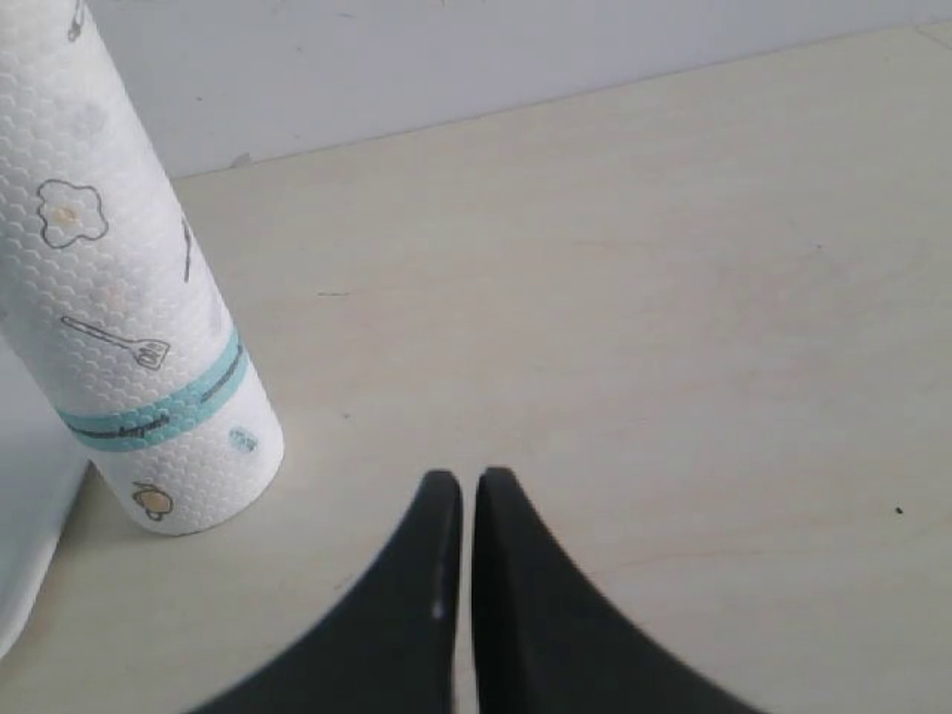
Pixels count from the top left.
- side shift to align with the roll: 13.0 cm left
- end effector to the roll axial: 15.8 cm
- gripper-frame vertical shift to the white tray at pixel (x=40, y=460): 13.1 cm down
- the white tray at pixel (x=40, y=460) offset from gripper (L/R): 22.5 cm left
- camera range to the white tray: 39.1 cm
